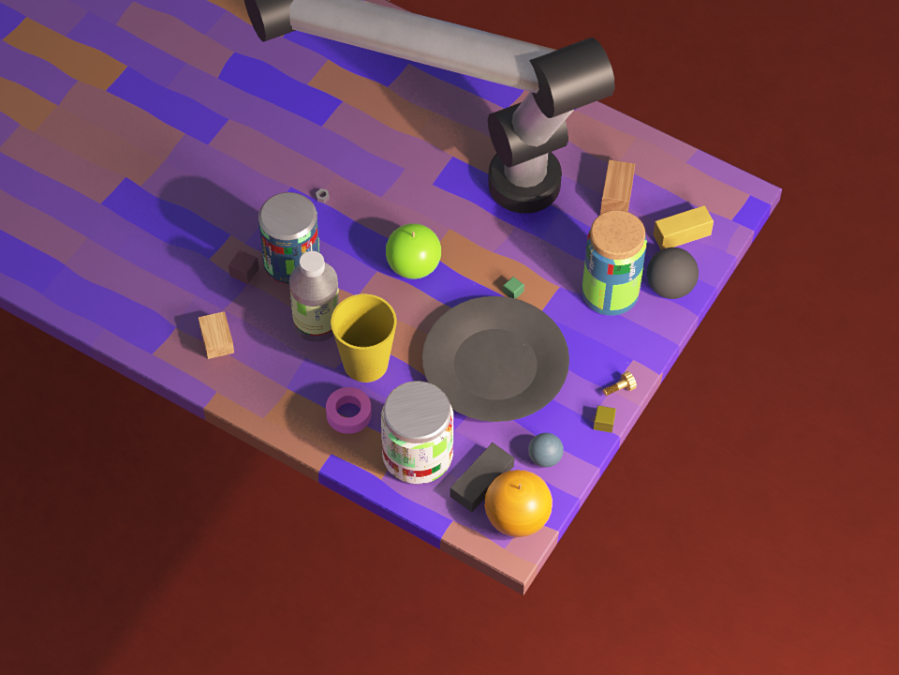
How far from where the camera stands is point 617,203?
2.88m

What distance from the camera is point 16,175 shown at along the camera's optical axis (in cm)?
294.1

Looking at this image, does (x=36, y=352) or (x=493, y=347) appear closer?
(x=493, y=347)

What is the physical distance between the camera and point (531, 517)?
8.560 feet

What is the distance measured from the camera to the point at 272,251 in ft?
9.17

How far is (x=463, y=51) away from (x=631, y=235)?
0.32 metres

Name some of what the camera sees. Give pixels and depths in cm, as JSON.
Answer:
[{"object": "block", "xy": [243, 266], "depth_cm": 283.4}, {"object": "jar", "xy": [613, 262], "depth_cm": 272.6}]

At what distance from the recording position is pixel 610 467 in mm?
3783

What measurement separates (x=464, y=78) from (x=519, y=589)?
0.77 metres

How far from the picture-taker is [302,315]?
108.67 inches

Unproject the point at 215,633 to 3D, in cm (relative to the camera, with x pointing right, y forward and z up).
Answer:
(-38.4, 361.2, -48.5)

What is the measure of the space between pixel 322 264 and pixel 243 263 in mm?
173

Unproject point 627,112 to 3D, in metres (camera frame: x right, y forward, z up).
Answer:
(0.340, 4.191, 0.429)

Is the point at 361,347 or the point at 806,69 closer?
the point at 361,347

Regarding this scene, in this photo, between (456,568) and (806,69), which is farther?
(806,69)

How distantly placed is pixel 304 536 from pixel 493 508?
3.724 ft

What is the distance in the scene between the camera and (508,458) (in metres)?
2.69

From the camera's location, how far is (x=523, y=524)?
8.567 feet
